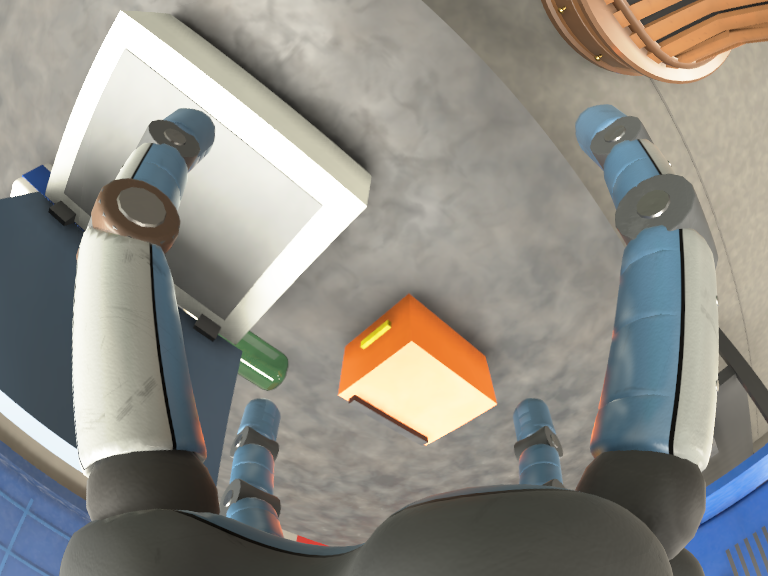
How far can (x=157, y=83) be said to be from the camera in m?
0.234

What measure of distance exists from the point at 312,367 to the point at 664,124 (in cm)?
138.7

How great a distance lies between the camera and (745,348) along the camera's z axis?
5.364 feet

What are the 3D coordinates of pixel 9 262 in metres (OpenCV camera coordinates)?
(-0.270, -0.018, 0.190)

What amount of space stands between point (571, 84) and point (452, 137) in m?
0.991

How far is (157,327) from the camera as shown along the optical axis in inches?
2.43

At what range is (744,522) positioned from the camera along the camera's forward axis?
100.6cm

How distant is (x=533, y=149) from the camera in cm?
33.9

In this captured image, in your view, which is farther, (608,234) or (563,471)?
(563,471)

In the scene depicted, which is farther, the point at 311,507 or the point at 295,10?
the point at 311,507

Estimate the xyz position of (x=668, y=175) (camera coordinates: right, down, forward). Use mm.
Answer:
(66, -26, 72)

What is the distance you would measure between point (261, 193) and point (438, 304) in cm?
23.8

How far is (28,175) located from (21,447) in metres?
1.809

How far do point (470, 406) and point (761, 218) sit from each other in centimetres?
188.2

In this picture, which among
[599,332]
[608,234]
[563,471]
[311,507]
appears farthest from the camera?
[311,507]

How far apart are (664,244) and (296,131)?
0.284 meters

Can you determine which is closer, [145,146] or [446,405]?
[145,146]

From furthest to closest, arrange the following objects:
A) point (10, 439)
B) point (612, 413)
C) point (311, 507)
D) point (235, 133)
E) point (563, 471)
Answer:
1. point (10, 439)
2. point (311, 507)
3. point (563, 471)
4. point (235, 133)
5. point (612, 413)

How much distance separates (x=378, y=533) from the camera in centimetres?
3.4

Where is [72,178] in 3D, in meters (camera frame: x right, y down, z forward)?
(-0.288, -0.101, 0.271)

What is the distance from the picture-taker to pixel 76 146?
0.844 ft

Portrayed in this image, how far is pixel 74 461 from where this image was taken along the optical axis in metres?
0.148

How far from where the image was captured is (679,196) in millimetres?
66
